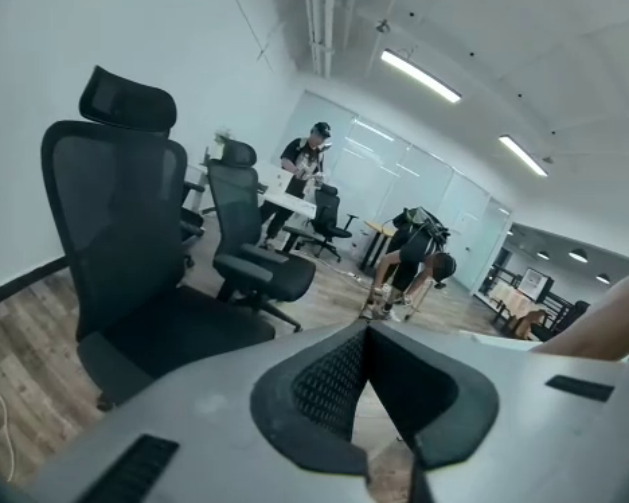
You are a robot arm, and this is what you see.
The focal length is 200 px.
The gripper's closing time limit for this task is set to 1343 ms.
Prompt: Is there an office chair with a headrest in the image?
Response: Yes, there is an office chair with a headrest in the image.

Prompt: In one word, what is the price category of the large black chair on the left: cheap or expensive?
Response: Indeterminable.

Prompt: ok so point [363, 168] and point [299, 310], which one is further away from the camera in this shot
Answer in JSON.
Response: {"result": "point [363, 168]"}

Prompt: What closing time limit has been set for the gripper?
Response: The gripper's closing time limit is set to 1343 ms.

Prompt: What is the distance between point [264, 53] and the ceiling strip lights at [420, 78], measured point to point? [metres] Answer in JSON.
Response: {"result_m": 1.97}

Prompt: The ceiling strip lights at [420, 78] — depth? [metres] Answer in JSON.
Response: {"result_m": 1.79}

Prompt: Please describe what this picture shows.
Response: The picture shows a tilted, wide-angle view of a bright office with black mesh chairs, tables and a wood-look floor, where one person stands by a table and another bends over, with dark gripper jaws in the foreground.

